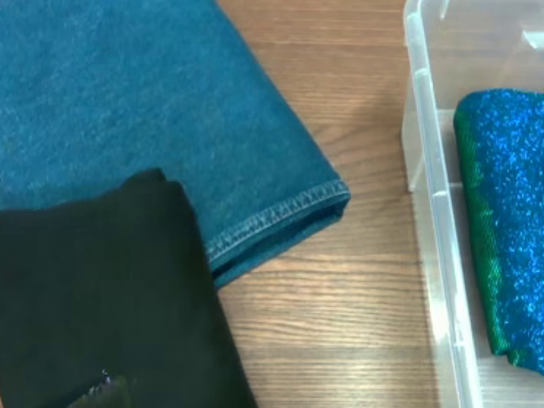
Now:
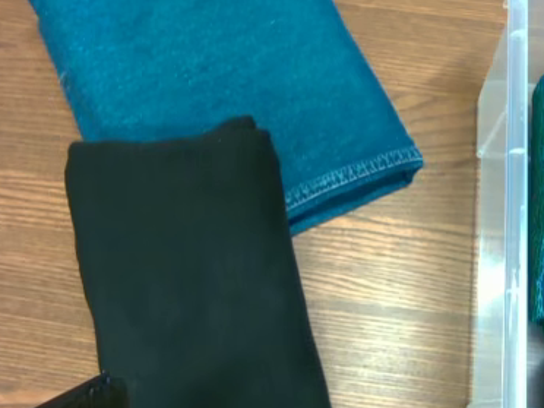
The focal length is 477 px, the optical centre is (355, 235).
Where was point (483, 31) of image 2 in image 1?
[401, 56]
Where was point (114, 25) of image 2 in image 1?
[13, 87]
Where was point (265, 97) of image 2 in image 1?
[178, 145]
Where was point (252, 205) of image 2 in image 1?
[166, 261]
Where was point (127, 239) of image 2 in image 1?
[32, 313]
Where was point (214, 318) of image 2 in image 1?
[136, 386]
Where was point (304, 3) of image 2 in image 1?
[213, 47]
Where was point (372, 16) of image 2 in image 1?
[289, 53]
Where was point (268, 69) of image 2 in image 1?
[179, 117]
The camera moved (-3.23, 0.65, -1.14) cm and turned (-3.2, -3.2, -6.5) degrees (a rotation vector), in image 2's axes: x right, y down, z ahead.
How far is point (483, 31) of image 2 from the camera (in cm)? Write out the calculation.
In image 1: (401, 56)
Lens distortion: small
Without the rotation = (401, 56) rotated by (3.2, 3.2, 6.5) degrees = (452, 31)
Disparity in x = 452 − 483 = -31 px
Pixels from centre = 452 − 355 = 97 px
Depth = (focal length × move right − pixels from centre × move ahead) / disparity = (477 × (-3.23) − 97 × (-1.14)) / (-31) = (-1540.71 − (-110.58)) / (-31) = -1430.13 / (-31) = 46.1 cm
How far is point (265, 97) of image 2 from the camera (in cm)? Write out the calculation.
In image 1: (178, 145)
Lens distortion: small
Without the rotation = (178, 145) rotated by (3.2, 3.2, 6.5) degrees = (218, 101)
Disparity in x = 218 − 265 = -47 px
Pixels from centre = 218 − 355 = -137 px
Depth = (focal length × move right − pixels from centre × move ahead) / disparity = (477 × (-3.23) − (-137) × (-1.14)) / (-47) = (-1540.71 − 156.18) / (-47) = -1696.89 / (-47) = 36.1 cm
